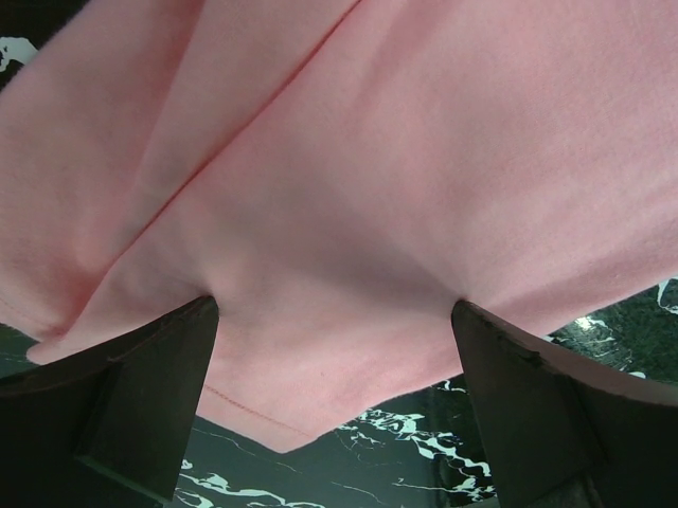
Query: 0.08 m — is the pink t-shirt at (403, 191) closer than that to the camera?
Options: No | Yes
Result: No
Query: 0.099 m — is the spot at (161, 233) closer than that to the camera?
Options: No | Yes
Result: No
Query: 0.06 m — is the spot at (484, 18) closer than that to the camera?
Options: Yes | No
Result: No
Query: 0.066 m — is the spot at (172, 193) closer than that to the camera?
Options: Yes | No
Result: No
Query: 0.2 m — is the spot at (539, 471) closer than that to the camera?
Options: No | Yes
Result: Yes
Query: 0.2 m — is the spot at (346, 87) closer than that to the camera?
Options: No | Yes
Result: Yes
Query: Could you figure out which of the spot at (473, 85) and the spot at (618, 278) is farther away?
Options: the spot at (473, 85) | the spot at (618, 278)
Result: the spot at (618, 278)
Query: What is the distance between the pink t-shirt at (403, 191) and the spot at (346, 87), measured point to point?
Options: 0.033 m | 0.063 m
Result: 0.033 m
